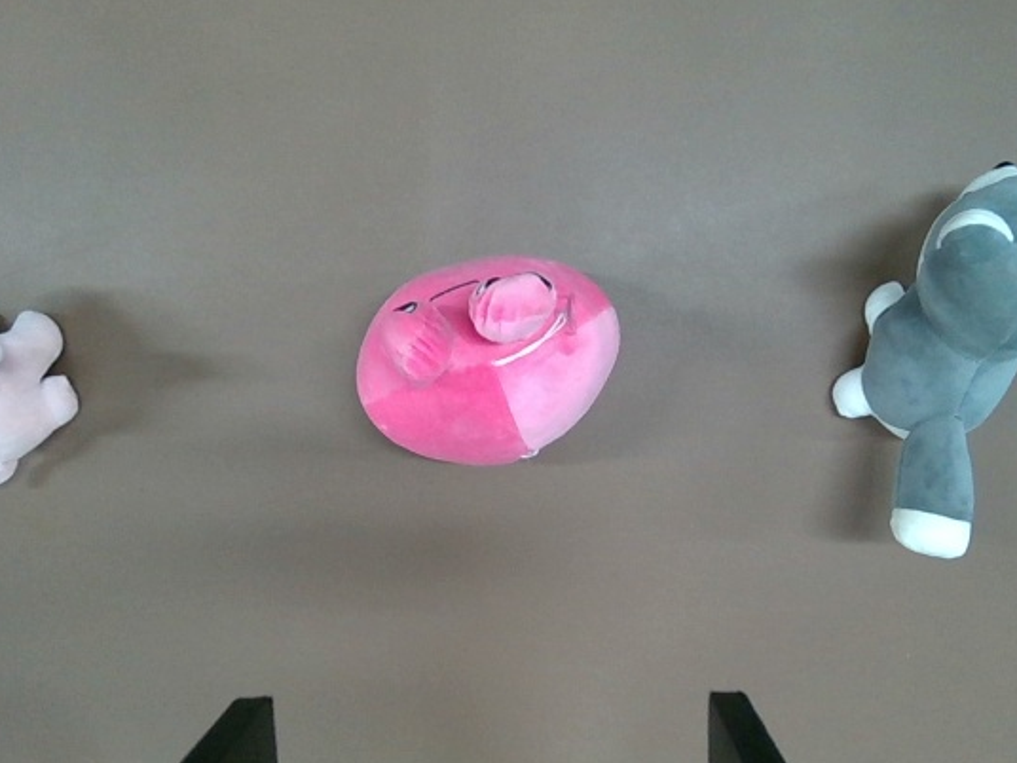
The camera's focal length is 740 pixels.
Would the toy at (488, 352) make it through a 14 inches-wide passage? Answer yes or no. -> yes
